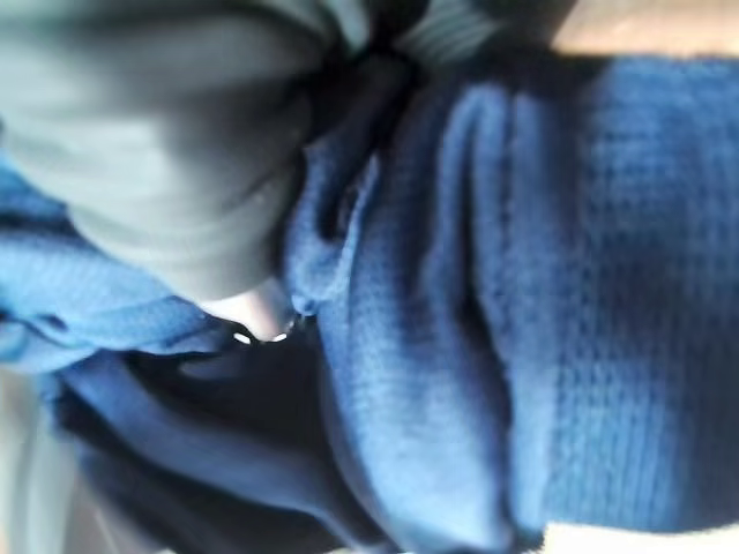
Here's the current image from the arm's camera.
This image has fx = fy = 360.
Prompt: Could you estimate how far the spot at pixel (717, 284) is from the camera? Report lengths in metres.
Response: About 0.060 m.

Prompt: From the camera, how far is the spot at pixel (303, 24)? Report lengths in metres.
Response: About 0.054 m.

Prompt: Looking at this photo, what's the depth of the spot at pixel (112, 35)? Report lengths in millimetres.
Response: About 43 mm.

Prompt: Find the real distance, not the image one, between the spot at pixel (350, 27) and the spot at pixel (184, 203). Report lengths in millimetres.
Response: About 40 mm.

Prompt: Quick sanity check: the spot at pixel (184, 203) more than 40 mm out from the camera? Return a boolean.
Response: True

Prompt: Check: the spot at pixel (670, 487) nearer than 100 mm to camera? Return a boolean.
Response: True

